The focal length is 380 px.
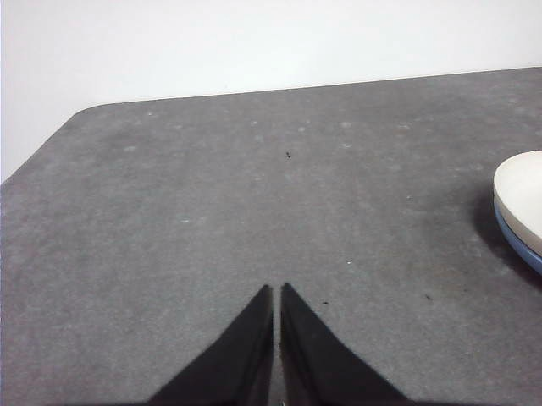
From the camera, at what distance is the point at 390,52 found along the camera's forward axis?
0.673 meters

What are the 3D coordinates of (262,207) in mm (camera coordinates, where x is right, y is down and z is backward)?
(-15, 4, -382)

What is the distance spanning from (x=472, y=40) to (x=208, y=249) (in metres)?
0.617

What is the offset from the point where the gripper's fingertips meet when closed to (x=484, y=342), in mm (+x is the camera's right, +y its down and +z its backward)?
(128, 57, -118)

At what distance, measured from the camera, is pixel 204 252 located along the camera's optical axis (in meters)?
0.330

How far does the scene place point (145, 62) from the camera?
64.8 cm

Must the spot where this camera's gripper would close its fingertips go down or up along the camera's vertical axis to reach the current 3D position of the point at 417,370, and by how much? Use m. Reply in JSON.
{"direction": "down", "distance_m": 0.069}

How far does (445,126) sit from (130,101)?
51.8cm

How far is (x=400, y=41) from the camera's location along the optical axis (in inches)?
26.13

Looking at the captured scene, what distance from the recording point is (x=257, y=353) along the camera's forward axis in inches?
3.45

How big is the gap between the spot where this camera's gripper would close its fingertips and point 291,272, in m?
0.181

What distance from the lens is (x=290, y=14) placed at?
0.625 meters

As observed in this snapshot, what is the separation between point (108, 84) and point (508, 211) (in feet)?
2.070

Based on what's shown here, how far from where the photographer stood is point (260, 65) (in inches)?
26.19

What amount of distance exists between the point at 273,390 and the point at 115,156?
1.277 feet

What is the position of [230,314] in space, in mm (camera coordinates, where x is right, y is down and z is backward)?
(-33, 78, -271)

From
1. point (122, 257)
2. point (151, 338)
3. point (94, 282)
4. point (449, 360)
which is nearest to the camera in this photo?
point (449, 360)

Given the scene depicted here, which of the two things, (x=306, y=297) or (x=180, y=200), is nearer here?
(x=306, y=297)

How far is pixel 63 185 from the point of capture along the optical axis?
0.446 metres

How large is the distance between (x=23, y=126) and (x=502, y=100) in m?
0.801

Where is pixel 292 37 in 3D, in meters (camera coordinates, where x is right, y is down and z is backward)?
(0.025, -0.278, -0.644)

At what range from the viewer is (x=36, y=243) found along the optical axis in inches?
13.94

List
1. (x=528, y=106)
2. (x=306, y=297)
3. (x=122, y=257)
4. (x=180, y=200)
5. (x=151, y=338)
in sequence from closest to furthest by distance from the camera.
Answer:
(x=151, y=338)
(x=306, y=297)
(x=122, y=257)
(x=180, y=200)
(x=528, y=106)

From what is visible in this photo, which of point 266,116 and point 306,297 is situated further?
point 266,116

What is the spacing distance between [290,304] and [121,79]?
26.07 inches

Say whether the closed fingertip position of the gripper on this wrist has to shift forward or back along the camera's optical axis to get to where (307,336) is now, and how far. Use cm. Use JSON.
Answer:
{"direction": "back", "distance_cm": 3.5}
